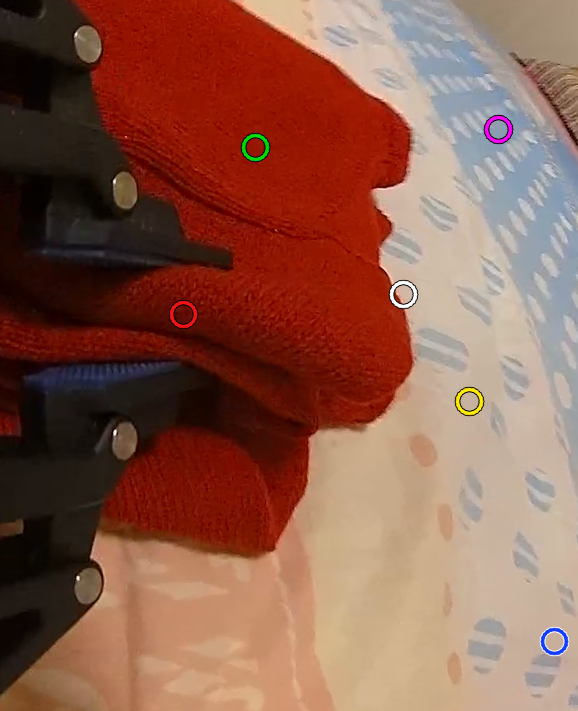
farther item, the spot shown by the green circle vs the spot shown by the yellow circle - The spot shown by the yellow circle
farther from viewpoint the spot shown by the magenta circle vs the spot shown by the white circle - The spot shown by the magenta circle
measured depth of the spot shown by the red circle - 9.9 centimetres
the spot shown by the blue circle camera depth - 20.3 centimetres
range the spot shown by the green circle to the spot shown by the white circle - 11.1 centimetres
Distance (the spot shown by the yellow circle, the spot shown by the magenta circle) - 48.6 centimetres
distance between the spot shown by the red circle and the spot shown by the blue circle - 25.6 centimetres
